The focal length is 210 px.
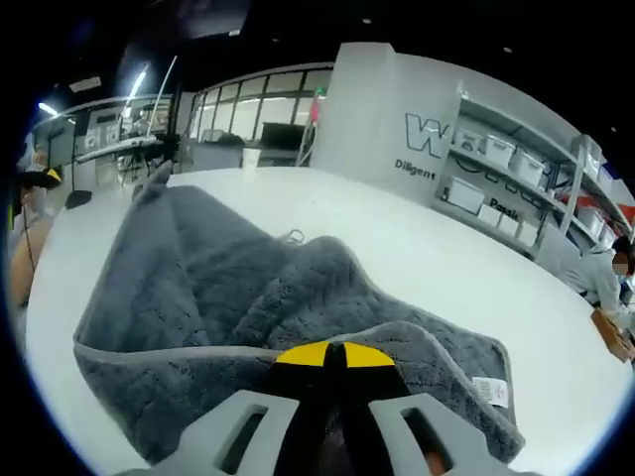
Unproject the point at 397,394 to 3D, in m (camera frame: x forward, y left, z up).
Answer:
(0.060, -0.025, -0.054)

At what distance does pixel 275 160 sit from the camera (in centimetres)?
242.5

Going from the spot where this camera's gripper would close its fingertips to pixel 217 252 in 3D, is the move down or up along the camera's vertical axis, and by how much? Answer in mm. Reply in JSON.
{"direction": "up", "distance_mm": 49}

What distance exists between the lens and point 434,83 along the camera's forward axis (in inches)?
68.13

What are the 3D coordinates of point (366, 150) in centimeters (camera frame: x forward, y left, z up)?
(242.0, -47.3, 121.7)

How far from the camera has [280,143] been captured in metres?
2.967

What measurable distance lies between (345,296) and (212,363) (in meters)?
0.133

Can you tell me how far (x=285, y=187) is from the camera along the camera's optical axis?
0.577 m

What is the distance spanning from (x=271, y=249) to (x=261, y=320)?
123 mm

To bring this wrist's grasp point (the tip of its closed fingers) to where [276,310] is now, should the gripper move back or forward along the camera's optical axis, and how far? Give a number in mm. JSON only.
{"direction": "forward", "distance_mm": 27}

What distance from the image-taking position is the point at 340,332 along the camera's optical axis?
0.159m

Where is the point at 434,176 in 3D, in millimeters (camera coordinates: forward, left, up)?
(2153, -1234, 834)

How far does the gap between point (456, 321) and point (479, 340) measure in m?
0.043

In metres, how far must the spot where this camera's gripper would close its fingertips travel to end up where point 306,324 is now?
0.043

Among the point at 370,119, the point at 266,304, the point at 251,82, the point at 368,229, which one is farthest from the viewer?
the point at 251,82

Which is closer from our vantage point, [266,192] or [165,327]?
[165,327]

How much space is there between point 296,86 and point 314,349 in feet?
13.592

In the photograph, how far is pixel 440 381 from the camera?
111mm

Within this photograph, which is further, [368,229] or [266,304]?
[368,229]

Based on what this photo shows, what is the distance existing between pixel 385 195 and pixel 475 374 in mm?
775

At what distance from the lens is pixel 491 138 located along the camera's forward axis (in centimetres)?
124.3

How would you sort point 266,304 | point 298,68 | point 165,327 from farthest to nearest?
point 298,68 → point 266,304 → point 165,327

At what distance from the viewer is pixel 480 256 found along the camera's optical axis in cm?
45.6

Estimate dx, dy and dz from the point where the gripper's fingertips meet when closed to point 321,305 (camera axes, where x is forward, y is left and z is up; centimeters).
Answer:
(5.2, 1.7, 0.3)

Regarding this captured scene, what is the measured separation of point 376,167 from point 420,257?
7.817ft

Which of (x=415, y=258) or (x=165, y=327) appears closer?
(x=165, y=327)

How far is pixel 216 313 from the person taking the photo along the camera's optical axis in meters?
0.147
